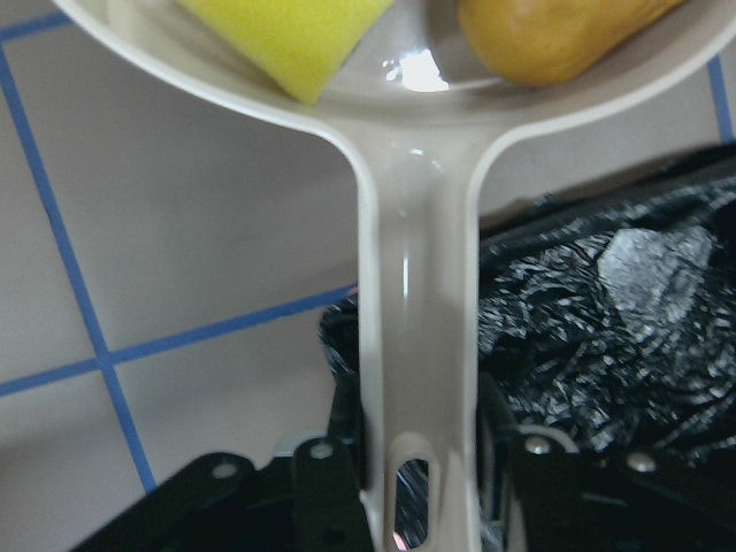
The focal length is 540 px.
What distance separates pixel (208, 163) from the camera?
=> approx. 38.2 cm
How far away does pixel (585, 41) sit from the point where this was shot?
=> approx. 16.6 cm
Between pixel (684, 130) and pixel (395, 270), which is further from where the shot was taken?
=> pixel (684, 130)
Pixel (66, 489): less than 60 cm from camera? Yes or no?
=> yes
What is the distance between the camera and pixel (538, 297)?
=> approx. 38.5 cm
